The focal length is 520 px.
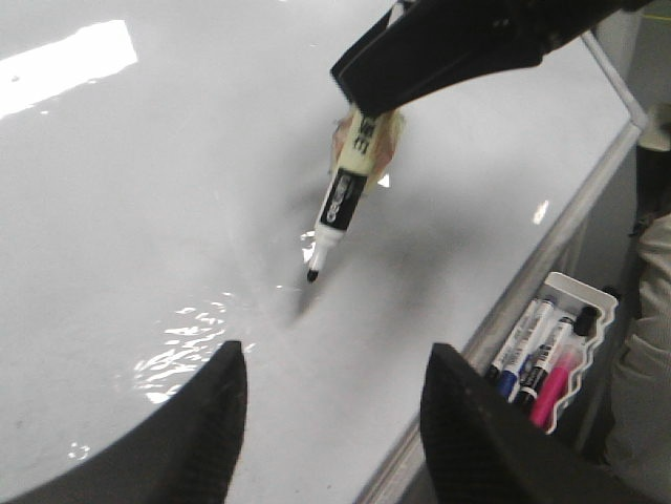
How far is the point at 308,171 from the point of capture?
291 millimetres

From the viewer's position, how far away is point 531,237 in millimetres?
379

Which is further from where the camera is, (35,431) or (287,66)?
(287,66)

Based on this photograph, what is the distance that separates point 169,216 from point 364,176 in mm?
93

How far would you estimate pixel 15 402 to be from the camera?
0.633ft

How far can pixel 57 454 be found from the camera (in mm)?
195

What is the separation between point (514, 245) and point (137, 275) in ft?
0.831

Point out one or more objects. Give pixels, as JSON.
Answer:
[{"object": "small white tray", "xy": [571, 290]}]

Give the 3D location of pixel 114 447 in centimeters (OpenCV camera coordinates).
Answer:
(-3.1, 3.0, 7.2)

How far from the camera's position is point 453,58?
0.612 ft

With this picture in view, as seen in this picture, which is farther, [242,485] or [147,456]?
[242,485]

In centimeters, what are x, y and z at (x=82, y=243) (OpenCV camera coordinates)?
(-10.8, 0.5, 22.2)

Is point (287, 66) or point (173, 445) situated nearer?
point (173, 445)

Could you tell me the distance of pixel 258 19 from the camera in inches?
11.83

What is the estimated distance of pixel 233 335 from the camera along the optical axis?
242 millimetres

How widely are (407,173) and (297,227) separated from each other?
94 millimetres

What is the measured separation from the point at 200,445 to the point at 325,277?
0.651ft

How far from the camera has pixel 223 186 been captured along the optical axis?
261mm
